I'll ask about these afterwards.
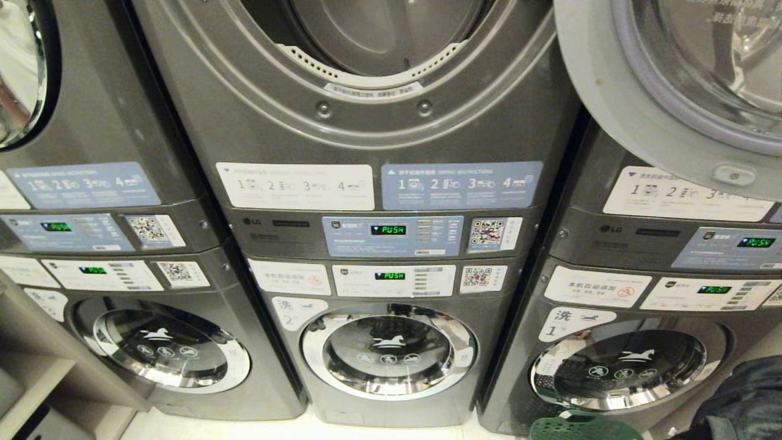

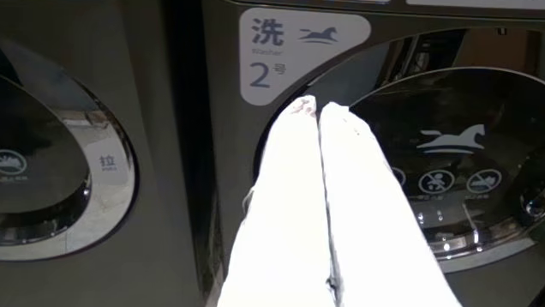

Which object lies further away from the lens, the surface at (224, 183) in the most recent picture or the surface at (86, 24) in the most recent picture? The surface at (224, 183) in the most recent picture.
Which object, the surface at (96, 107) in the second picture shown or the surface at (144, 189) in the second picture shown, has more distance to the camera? The surface at (144, 189) in the second picture shown.
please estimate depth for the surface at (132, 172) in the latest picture 85.5 centimetres.
